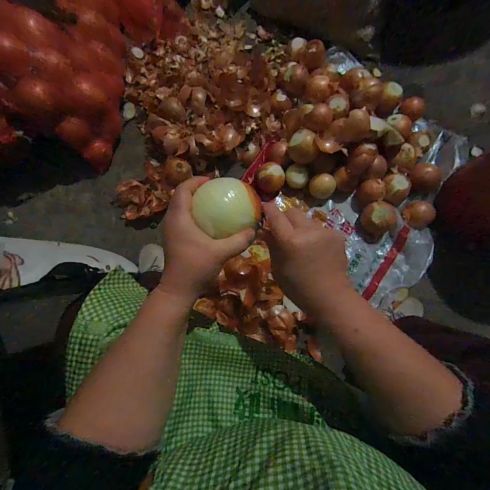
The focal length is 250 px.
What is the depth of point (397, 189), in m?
0.803
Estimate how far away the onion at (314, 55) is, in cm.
89.8
